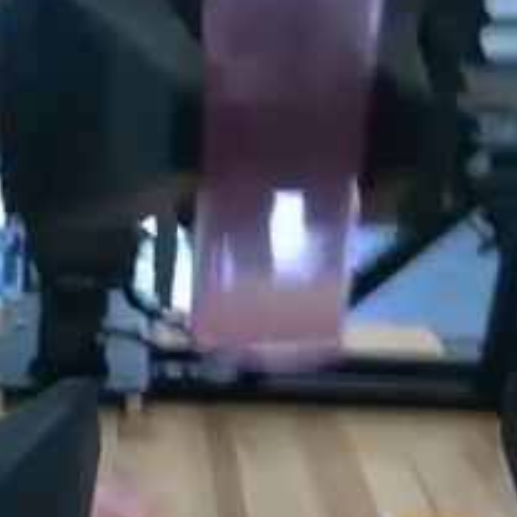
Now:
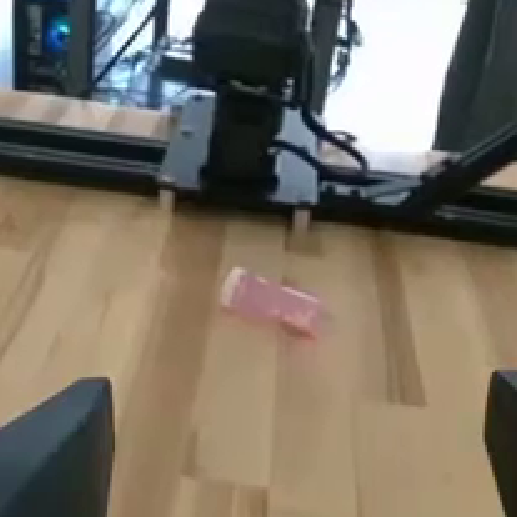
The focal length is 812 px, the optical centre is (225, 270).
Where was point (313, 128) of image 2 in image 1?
[142, 309]
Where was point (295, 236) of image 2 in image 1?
[128, 423]
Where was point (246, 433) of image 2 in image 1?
out of view
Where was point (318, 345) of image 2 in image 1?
out of view
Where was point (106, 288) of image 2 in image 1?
out of view
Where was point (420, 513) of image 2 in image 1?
out of view
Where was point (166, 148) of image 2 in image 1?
out of view
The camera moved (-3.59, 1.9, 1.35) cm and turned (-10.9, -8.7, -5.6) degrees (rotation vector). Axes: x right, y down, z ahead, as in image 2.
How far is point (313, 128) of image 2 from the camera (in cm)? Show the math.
In image 1: (142, 309)
Lens distortion: small
Corrected for the turn = (142, 309) rotated by (10.9, 8.7, 5.6) degrees = (270, 152)
Parallax in x = 270 − 313 = -43 px
Pixels from centre = 270 − 225 = 45 px
Depth = (focal length × move right − pixels from centre × move ahead) / parallax = (812 × (-3.59) − 45 × 1.35) / (-43) = (-2915.08 − 60.75) / (-43) = -2975.83 / (-43) = 69.2 cm
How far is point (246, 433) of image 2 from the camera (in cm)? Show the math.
In image 1: out of view, so can't triangulate
Estimated depth ≈ 42.9 cm
